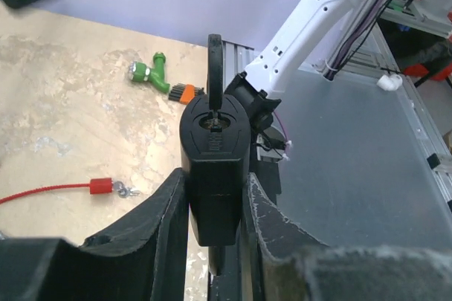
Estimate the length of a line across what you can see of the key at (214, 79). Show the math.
True size ≈ 2.8 cm
Edge pixels: (214, 110), (216, 34)
Size in the image = √((216 − 214)² + (110 − 34)²) = 76 px
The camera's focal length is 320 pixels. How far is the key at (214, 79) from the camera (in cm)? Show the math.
Depth = focal length × true size / size in the image = 320 × 2.8 / 76 = 11.8 cm
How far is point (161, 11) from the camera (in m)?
0.74
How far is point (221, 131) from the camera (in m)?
0.12
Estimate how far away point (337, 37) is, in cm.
78.6
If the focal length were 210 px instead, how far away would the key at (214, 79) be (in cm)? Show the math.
Depth = focal length × true size / size in the image = 210 × 2.8 / 76 = 7.7 cm
